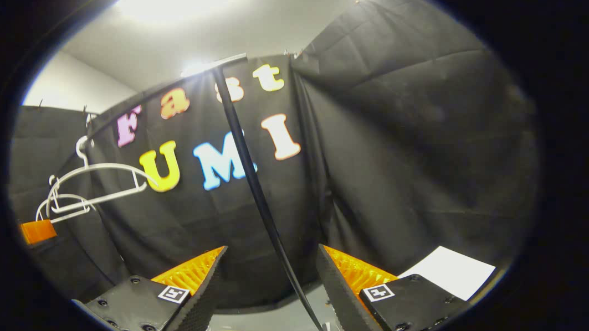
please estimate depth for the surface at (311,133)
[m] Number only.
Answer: 1.053
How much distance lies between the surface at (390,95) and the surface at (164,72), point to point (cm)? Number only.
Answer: 346.3
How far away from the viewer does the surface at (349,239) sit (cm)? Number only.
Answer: 89.7
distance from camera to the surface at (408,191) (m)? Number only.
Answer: 0.624
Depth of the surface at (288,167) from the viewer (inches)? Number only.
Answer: 39.8
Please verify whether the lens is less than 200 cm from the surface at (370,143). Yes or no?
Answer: Yes.
